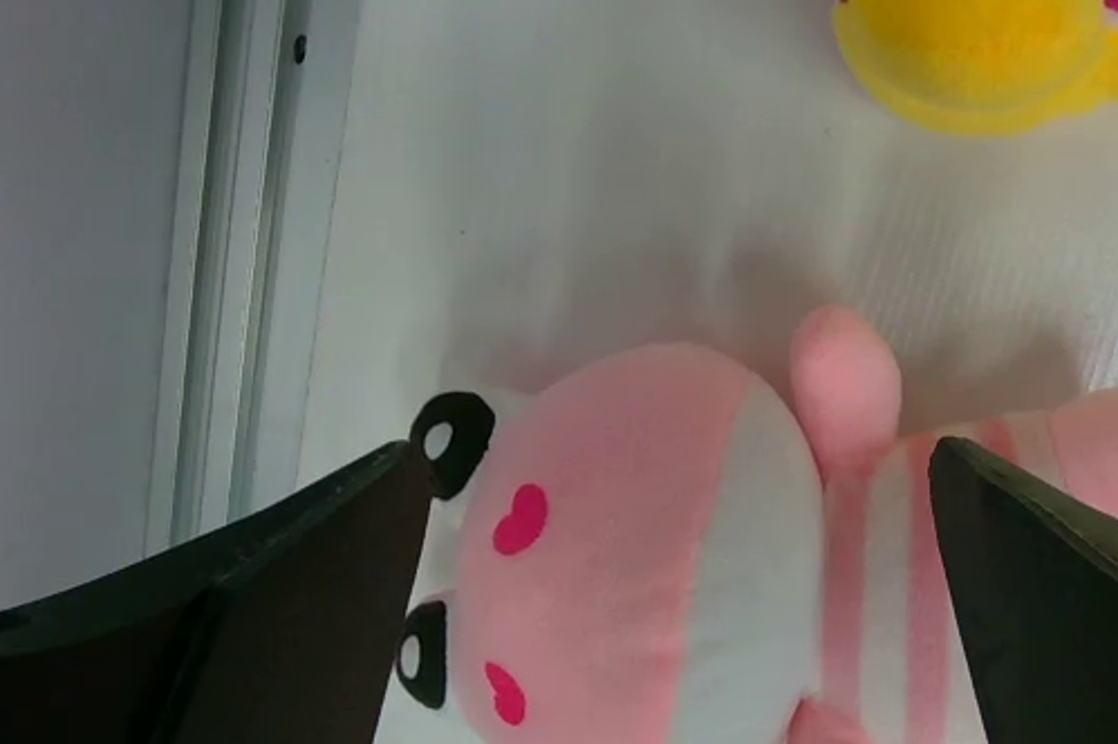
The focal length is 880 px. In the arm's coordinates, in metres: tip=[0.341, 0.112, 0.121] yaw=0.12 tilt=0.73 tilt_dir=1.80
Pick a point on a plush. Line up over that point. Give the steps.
Plush: pixel (695, 597)
Spot straight below the gripper: (699, 403)
Error right in the image ~ 0.002 m
Error up in the image ~ -0.036 m
Image right, in the arm's axes = (cos(yaw), sin(yaw)) = (cos(0.12), sin(0.12)) = (0.993, 0.120)
Image up, in the arm's axes = (-sin(yaw), cos(yaw)) = (-0.120, 0.993)
Move = error right * image right + error up * image up = 0.002 * (0.993, 0.120) + (-0.036) * (-0.120, 0.993) = (0.006, -0.036) m
Goal = tip + move = (0.341, 0.112) + (0.006, -0.036) = (0.347, 0.076) m
Distance to move = sqrt(0.006**2 + (-0.036)**2) = 0.036 m
Lined up already (within 0.02 m)? 0.036 >= 0.02, so no
